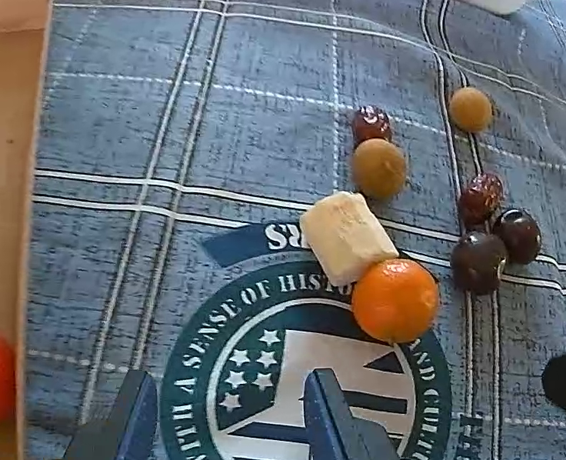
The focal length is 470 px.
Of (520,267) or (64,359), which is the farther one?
(520,267)

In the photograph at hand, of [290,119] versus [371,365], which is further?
[290,119]

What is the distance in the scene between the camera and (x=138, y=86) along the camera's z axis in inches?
9.40

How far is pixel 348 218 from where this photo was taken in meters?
0.186

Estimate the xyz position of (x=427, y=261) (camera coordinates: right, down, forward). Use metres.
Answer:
(0.068, 0.014, 0.215)

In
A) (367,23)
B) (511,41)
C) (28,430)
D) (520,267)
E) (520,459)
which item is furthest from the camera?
(511,41)

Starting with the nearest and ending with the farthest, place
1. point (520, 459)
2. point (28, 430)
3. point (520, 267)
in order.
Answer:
point (28, 430), point (520, 459), point (520, 267)

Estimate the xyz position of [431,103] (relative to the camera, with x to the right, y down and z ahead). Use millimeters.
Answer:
(90, -76, 271)

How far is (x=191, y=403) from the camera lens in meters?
0.165

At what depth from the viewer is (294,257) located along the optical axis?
0.668ft

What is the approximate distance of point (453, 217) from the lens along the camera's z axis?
230mm

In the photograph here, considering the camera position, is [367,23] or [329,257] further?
[367,23]

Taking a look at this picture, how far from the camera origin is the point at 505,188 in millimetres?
246

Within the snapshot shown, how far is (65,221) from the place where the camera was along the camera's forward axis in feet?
0.633

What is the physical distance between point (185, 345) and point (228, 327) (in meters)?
0.019

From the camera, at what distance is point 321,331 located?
18.8 centimetres

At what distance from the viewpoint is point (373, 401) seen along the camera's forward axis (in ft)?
0.583

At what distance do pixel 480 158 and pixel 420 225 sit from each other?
6.9cm

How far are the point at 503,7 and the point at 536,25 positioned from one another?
67 millimetres

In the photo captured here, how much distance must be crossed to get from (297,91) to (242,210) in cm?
8.5

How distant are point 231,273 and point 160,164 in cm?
6.4

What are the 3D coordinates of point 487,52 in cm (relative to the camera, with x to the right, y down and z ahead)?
(15.6, -13.4, 31.6)

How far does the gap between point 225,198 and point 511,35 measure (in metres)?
0.277
